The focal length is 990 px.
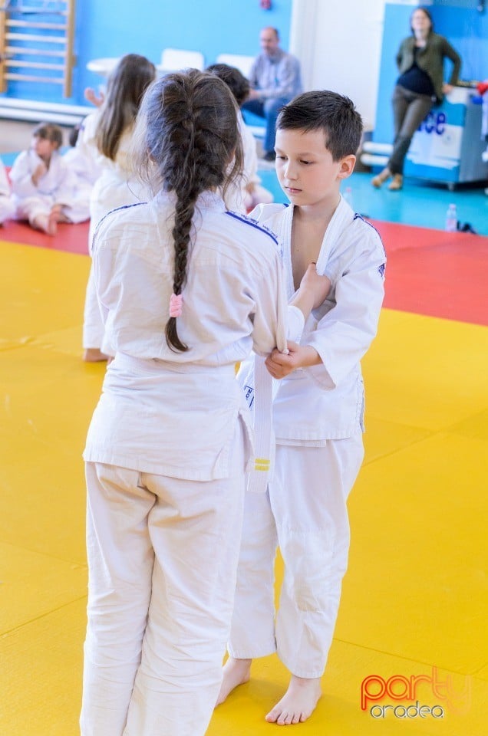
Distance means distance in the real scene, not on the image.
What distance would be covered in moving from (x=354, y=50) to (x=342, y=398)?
1105 cm

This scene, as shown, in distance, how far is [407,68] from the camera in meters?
10.7

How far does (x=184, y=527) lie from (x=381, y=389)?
2.95 meters

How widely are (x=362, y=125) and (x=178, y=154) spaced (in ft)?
2.28

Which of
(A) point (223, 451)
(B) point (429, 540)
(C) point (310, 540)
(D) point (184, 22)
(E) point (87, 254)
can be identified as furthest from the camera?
(D) point (184, 22)

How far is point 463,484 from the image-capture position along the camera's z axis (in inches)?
142

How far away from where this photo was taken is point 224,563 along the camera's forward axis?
1.81 metres

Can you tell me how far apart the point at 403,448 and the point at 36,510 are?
150 cm

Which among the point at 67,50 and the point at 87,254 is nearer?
the point at 87,254

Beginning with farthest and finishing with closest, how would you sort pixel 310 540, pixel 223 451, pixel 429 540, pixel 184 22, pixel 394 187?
1. pixel 184 22
2. pixel 394 187
3. pixel 429 540
4. pixel 310 540
5. pixel 223 451

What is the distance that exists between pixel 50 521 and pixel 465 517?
1.38 meters

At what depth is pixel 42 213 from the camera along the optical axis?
780 cm

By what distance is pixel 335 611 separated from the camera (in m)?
2.21

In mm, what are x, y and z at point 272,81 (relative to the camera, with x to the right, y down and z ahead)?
(323, -3307, 11406)

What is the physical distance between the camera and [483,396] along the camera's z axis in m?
4.61

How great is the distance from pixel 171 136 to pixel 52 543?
66.7 inches

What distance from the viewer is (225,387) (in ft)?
5.79

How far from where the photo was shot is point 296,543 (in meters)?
2.15

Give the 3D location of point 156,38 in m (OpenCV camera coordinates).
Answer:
(-1.21, -4.53, 13.60)

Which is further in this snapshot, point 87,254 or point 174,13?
point 174,13

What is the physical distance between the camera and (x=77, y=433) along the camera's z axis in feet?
12.8

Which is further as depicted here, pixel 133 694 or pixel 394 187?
pixel 394 187

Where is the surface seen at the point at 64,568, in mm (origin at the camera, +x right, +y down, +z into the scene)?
(-515, 576, 2840)
